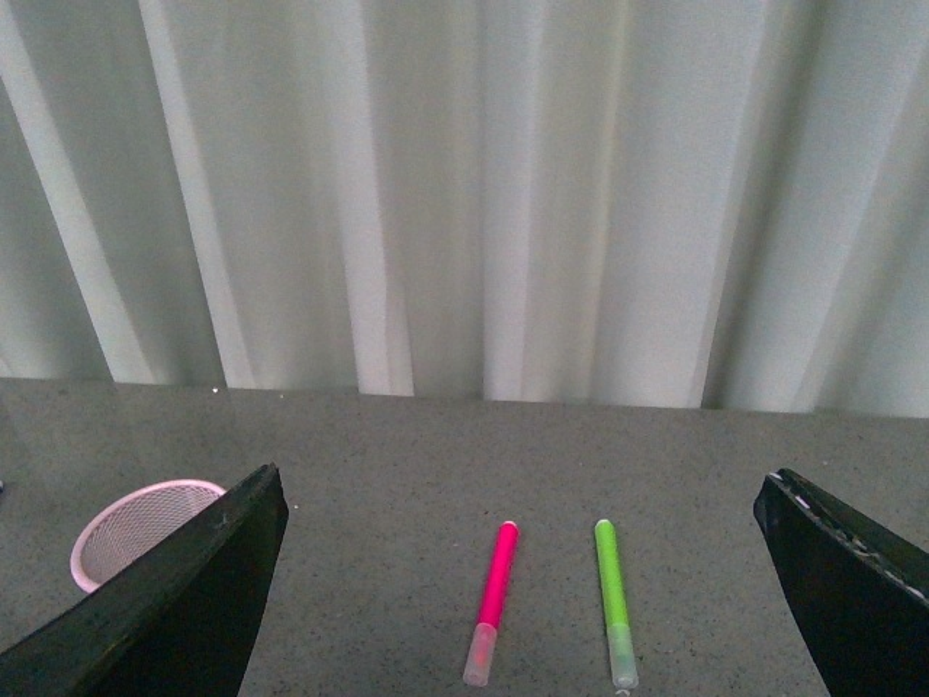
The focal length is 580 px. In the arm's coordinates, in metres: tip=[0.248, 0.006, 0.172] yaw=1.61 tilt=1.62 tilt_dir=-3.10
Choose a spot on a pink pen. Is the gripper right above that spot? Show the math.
Pink pen: pixel (498, 577)
Going straight down, the gripper lands: below the image
Error right in the image: about 0.008 m
Error up in the image: about 0.222 m
Image right, in the arm's axes = (cos(yaw), sin(yaw)) = (cos(1.61), sin(1.61)) = (-0.039, 0.999)
Image up, in the arm's axes = (-sin(yaw), cos(yaw)) = (-0.999, -0.039)
Move = error right * image right + error up * image up = 0.008 * (-0.039, 0.999) + 0.222 * (-0.999, -0.039) = (-0.222, -0.001) m
New position = tip + move = (0.248, 0.006) + (-0.222, -0.001) = (0.026, 0.005) m
Length of the move = sqrt((-0.222)^2 + (-0.001)^2) = 0.222 m
Lined up (within 0.02 m)? 0.222 >= 0.02, so no
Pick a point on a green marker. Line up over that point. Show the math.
Green marker: pixel (611, 581)
Going straight down, the gripper lands: below the image
Error right in the image: about 0.089 m
Error up in the image: about 0.218 m
Image right, in the arm's axes = (cos(yaw), sin(yaw)) = (cos(1.61), sin(1.61)) = (-0.039, 0.999)
Image up, in the arm's axes = (-sin(yaw), cos(yaw)) = (-0.999, -0.039)
Move = error right * image right + error up * image up = 0.089 * (-0.039, 0.999) + 0.218 * (-0.999, -0.039) = (-0.221, 0.080) m
New position = tip + move = (0.248, 0.006) + (-0.221, 0.080) = (0.027, 0.086) m
Length of the move = sqrt((-0.221)^2 + 0.080^2) = 0.235 m
Lined up to begin with (within 0.02 m)? 0.235 >= 0.02, so no
